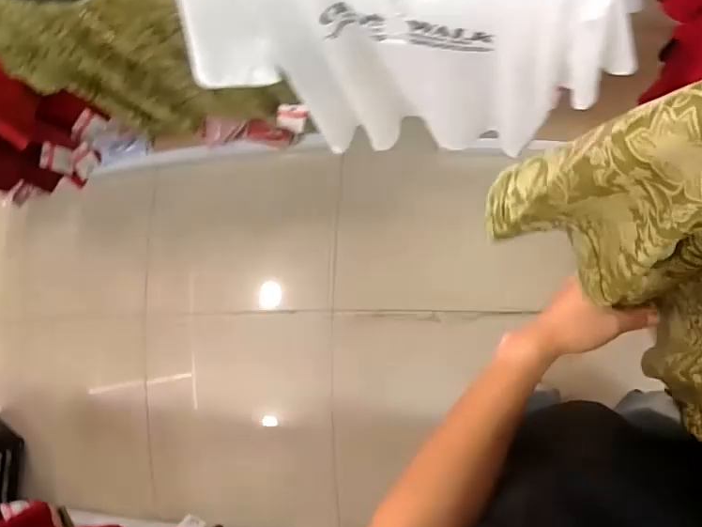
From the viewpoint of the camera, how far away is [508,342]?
1.678 feet

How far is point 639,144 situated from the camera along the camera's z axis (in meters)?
0.182

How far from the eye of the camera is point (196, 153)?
1674mm

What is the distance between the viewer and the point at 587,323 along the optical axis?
493 mm
